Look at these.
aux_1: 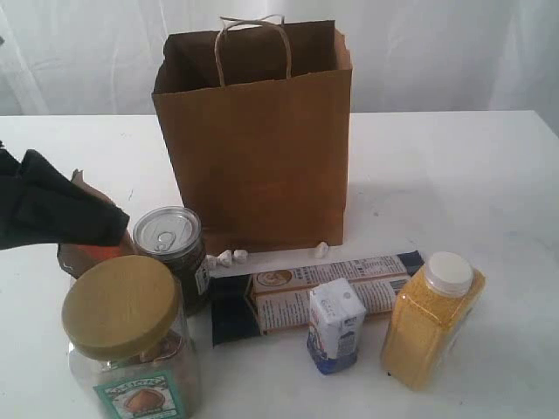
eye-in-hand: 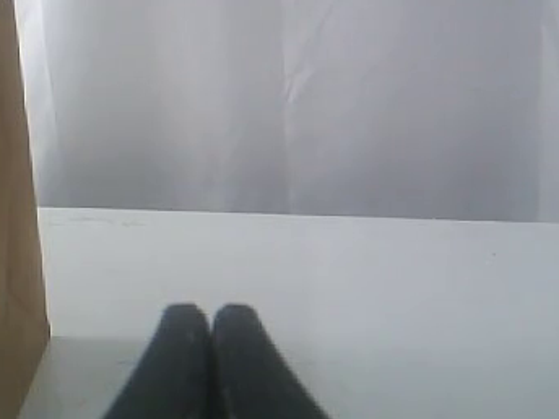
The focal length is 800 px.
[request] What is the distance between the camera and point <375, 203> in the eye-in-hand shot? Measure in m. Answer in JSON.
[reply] {"value_m": 0.854}
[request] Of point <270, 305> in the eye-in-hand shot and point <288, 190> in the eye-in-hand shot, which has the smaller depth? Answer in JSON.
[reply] {"value": "point <270, 305> in the eye-in-hand shot"}
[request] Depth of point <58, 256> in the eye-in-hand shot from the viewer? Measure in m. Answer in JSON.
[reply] {"value_m": 0.686}
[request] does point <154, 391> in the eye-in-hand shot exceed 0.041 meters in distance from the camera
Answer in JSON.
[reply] {"value": true}
